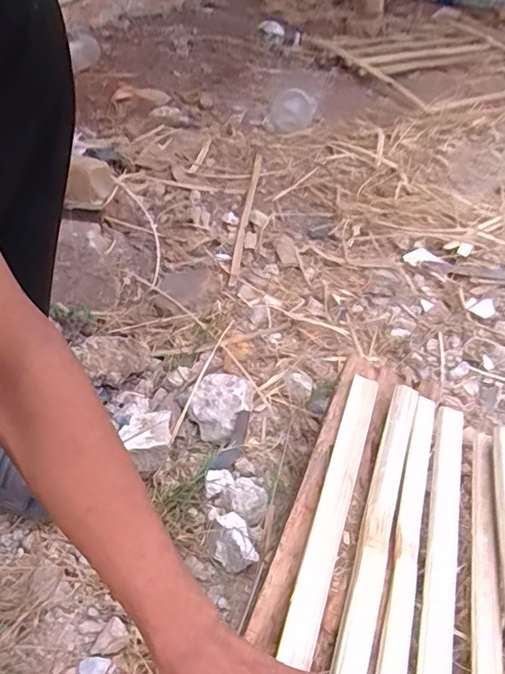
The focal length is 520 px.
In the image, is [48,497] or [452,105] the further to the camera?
[452,105]

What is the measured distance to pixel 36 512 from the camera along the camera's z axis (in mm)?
485

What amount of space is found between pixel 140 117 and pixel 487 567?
1.220 metres

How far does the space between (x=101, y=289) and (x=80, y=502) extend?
530mm

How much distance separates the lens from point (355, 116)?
151.9 centimetres

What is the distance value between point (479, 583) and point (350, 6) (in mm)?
2390

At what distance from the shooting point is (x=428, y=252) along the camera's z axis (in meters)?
0.975

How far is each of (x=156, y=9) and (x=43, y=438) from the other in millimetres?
1961

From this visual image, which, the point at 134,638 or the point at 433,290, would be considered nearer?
the point at 134,638

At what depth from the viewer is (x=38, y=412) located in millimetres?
292

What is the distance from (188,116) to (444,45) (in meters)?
1.278

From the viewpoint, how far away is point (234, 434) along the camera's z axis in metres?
0.586

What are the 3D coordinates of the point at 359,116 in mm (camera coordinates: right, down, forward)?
(260, -538, 1506)

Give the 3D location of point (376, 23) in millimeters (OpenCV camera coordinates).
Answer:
(403, -1031, 2082)

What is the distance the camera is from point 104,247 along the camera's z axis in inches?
34.21

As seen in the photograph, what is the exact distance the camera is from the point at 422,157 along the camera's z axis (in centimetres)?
135.8

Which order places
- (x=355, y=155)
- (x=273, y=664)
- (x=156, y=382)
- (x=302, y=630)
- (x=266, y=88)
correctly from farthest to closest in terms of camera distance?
(x=266, y=88) > (x=355, y=155) > (x=156, y=382) > (x=302, y=630) > (x=273, y=664)

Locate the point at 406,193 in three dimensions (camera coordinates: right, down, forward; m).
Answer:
(0.288, -0.260, 1.115)

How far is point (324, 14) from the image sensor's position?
2.302 metres

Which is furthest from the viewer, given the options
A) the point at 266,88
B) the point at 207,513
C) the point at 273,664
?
the point at 266,88

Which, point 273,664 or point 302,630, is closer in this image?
point 273,664

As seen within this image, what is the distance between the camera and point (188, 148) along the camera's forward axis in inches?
47.49

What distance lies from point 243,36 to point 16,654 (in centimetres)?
197.6
